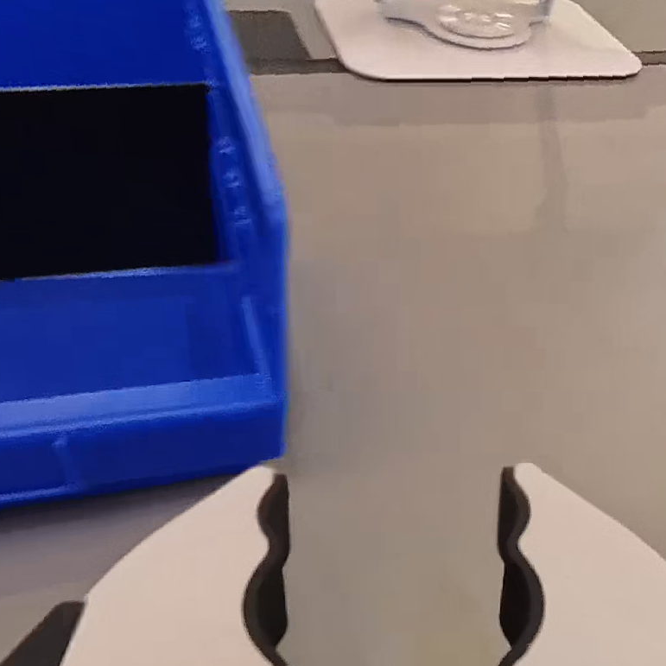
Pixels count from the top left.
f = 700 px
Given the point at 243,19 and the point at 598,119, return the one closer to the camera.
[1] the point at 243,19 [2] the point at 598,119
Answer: [2] the point at 598,119
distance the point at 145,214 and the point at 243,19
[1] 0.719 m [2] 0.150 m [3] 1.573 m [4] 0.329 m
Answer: [4] 0.329 m
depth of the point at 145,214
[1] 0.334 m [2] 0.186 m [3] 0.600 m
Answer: [1] 0.334 m
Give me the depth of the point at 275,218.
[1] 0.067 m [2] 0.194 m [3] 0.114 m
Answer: [2] 0.194 m
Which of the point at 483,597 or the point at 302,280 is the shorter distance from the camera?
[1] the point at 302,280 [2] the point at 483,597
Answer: [2] the point at 483,597
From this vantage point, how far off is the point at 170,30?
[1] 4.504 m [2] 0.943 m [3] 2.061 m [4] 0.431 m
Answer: [4] 0.431 m
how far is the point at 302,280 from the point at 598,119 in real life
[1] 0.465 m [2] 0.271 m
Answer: [2] 0.271 m
